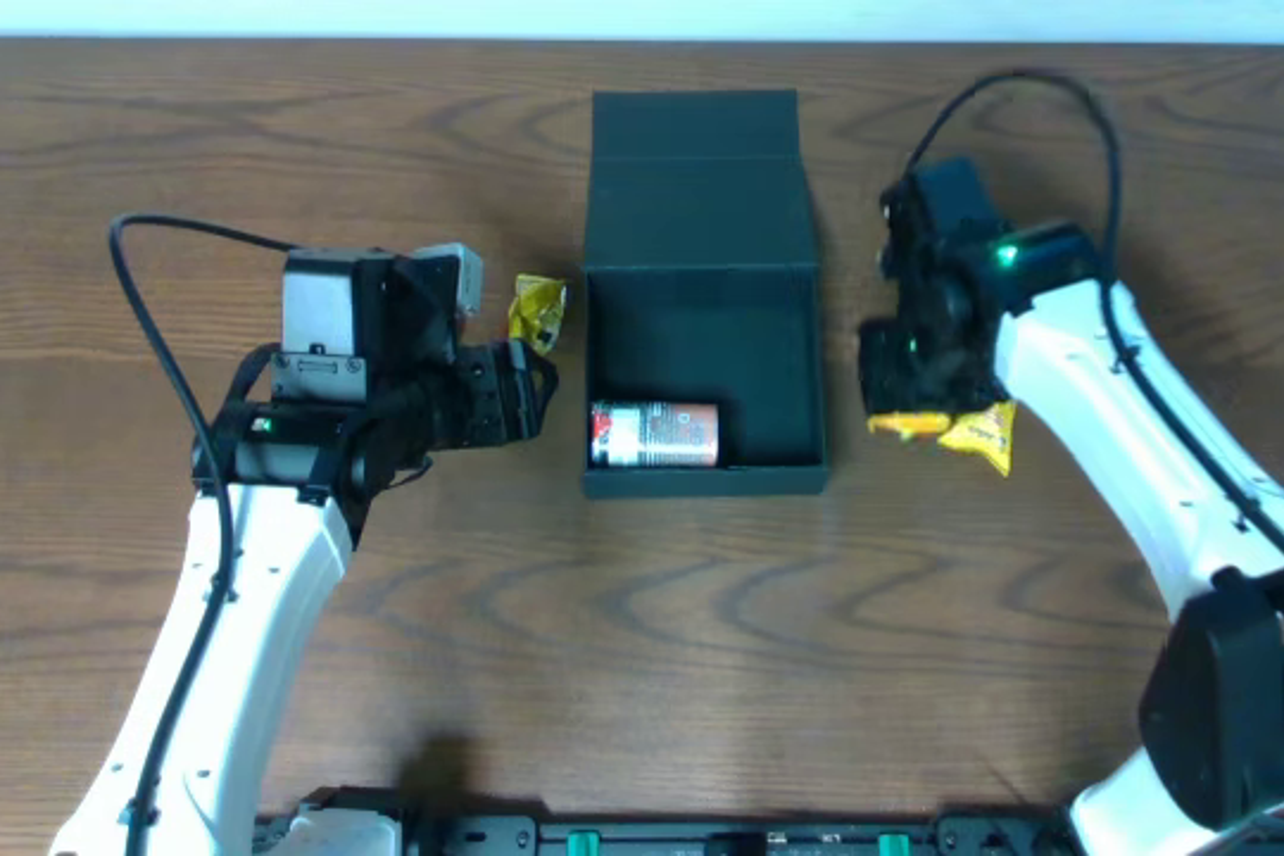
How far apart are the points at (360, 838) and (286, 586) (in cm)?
22.7
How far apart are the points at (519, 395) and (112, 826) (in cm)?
35.0
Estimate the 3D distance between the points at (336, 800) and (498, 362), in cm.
29.6
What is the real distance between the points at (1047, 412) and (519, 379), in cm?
32.6
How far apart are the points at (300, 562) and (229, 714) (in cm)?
7.6
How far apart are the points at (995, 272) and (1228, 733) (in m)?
0.249
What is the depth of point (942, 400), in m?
0.734
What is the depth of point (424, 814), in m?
0.730
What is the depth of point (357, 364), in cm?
57.3
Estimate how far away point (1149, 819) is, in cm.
58.1
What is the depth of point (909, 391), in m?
0.742
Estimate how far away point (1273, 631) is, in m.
0.423
